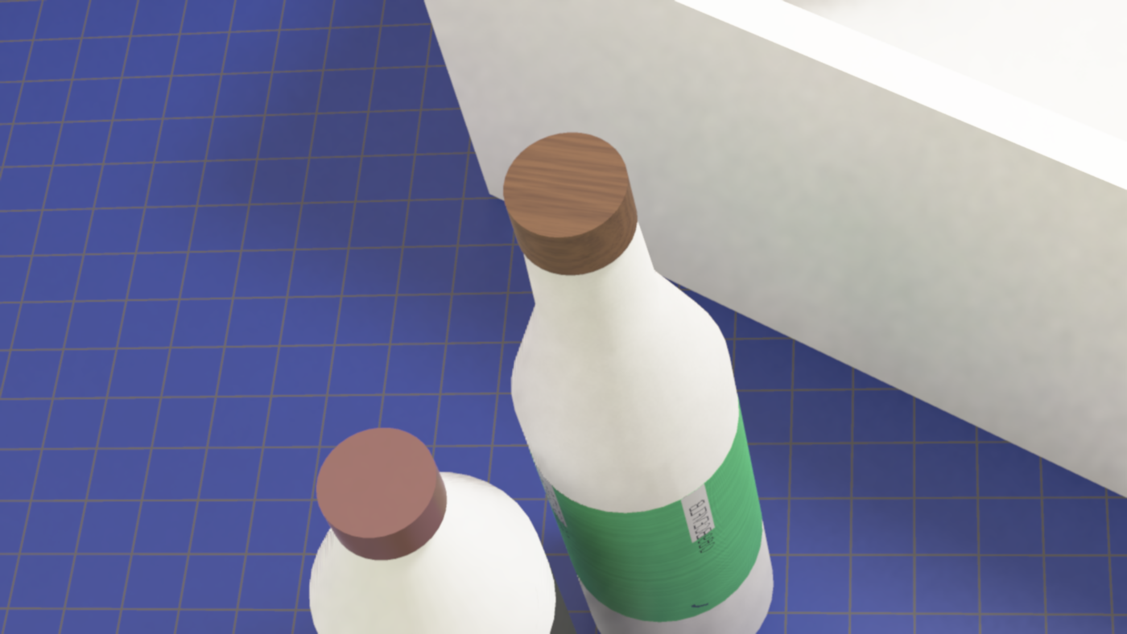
How far is the bottle @ (630, 409) from me, looking through this camera?
A) 59.1 centimeters B) 101.8 centimeters
Answer: A
Depth of point (674, 88) from the viewer?
A) 567.2 centimeters B) 68.5 centimeters C) 280.3 centimeters D) 138.5 centimeters
Answer: B
Work out how far the bottle @ (630, 409) is from point (1020, 52).
A) 17.4 centimeters B) 29.5 centimeters
Answer: B
Along the viewing direction, how far away is point (1020, 52)?
A) 223.5 centimeters B) 135.3 centimeters C) 369.3 centimeters D) 81.9 centimeters
Answer: D
distance camera point (336, 282)
A) 23.2 centimeters B) 82.0 centimeters C) 43.6 centimeters D) 12.3 centimeters
Answer: B
Give me the direct distance from point (429, 503) to point (674, 88).
A) 92.3 centimeters B) 31.7 centimeters C) 54.0 centimeters D) 18.5 centimeters
Answer: D
Estimate the distance from the camera to point (429, 503).
A) 37.9 centimeters B) 17.8 centimeters C) 55.3 centimeters D) 26.0 centimeters
Answer: C
How far is point (658, 475) located from point (336, 282)?
A) 24.2 centimeters B) 11.8 centimeters C) 2.8 centimeters D) 5.8 centimeters
Answer: A
